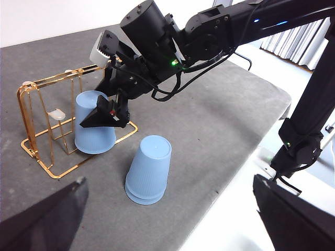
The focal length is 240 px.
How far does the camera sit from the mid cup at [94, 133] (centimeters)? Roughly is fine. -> About 46 centimeters.
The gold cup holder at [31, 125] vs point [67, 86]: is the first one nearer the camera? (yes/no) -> Yes.
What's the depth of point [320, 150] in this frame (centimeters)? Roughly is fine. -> About 53 centimeters.
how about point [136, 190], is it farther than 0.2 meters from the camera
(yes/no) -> Yes.
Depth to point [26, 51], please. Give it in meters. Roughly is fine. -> About 0.77 meters.
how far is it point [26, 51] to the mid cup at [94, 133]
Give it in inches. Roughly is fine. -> About 20 inches.
